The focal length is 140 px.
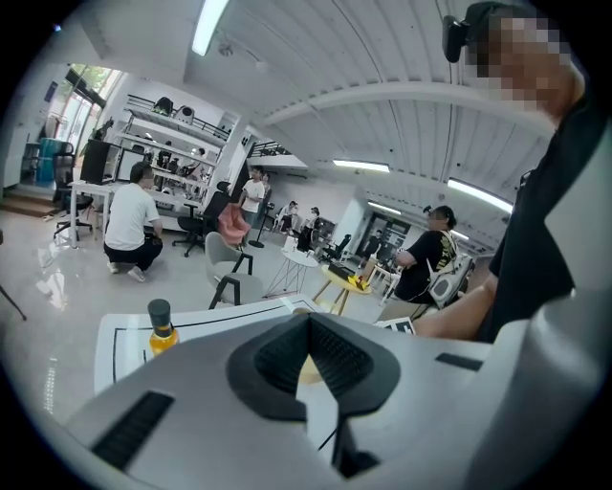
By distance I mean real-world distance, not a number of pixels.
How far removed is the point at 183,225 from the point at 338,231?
4.18 m

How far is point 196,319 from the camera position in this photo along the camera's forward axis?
341 mm

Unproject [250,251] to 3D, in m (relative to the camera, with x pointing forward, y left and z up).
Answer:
(2.993, 1.220, -0.181)

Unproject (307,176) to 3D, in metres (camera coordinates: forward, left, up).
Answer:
(5.236, -0.029, 2.537)

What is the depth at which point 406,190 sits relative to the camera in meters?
3.34

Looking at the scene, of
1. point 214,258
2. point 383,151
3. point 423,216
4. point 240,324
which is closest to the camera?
point 240,324

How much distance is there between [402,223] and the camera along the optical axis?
4509 mm

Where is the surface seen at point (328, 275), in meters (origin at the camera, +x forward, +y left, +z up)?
(1.452, -0.223, -0.332)

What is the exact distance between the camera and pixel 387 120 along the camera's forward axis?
1.54 metres

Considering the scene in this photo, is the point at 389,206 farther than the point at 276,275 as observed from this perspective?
Yes

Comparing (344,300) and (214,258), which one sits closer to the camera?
(214,258)

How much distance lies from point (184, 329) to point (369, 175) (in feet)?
14.34

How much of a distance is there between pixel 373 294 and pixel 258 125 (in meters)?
4.92

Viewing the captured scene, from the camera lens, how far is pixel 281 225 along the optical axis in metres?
4.90

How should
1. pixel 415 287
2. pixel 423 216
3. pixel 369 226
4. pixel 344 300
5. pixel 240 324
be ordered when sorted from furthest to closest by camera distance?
pixel 369 226 > pixel 423 216 > pixel 344 300 > pixel 415 287 > pixel 240 324

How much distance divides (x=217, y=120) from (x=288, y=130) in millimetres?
5726

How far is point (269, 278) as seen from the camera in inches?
91.19

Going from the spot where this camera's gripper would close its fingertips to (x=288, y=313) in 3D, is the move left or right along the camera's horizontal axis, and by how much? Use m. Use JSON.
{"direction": "left", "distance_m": 0.084}

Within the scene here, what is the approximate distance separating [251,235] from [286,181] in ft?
9.92

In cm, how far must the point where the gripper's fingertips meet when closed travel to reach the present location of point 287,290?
222.0

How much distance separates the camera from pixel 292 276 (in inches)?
105.70

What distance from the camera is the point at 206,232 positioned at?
1.93m

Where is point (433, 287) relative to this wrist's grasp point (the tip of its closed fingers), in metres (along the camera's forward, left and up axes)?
(0.623, -0.810, -0.236)

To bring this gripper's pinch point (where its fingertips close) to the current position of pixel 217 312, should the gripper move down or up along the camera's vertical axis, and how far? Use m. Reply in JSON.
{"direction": "down", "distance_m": 0.176}

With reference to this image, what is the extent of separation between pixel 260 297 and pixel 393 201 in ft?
16.32

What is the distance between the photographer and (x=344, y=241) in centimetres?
430.4

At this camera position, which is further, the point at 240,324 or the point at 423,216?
the point at 423,216
